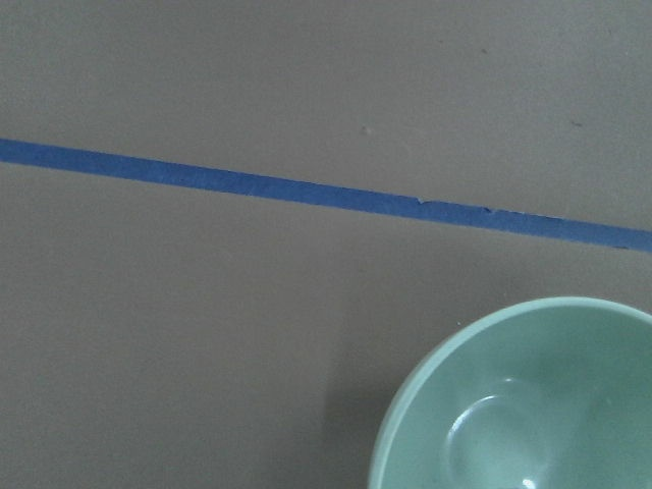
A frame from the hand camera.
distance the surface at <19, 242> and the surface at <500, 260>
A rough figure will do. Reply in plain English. About 203 mm apart.
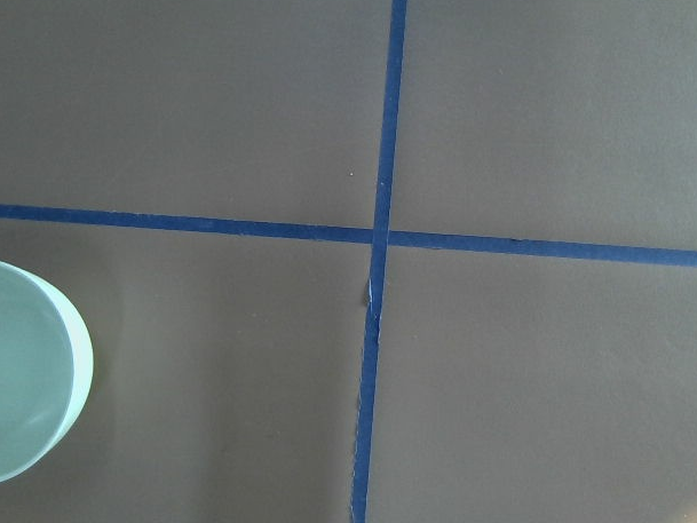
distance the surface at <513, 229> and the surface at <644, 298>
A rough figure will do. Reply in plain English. About 94 mm apart.
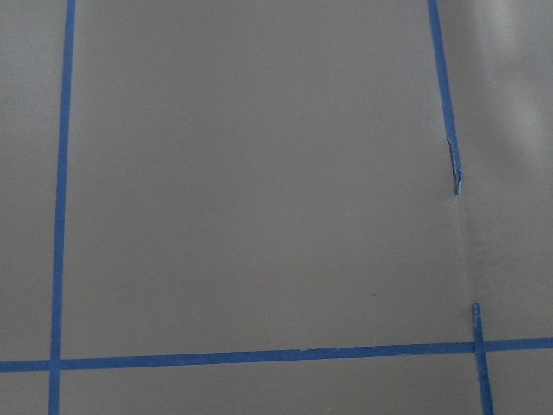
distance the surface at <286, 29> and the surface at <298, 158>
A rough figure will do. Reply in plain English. About 147 mm apart.
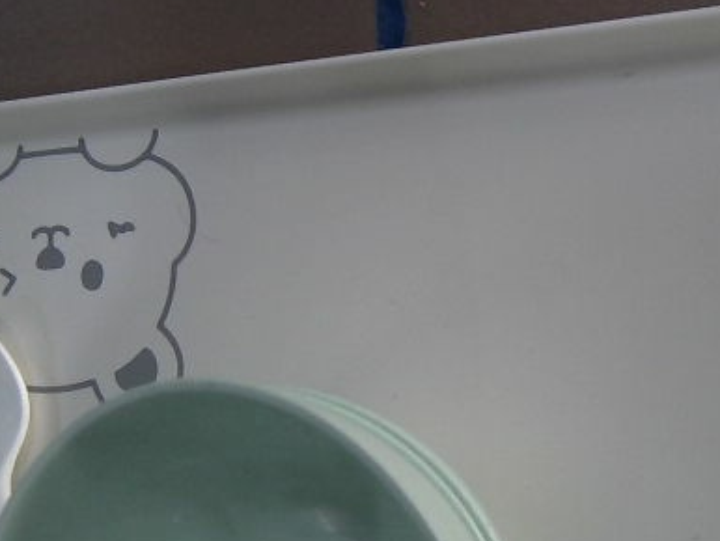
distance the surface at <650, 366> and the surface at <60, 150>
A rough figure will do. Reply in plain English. About 210 mm apart.
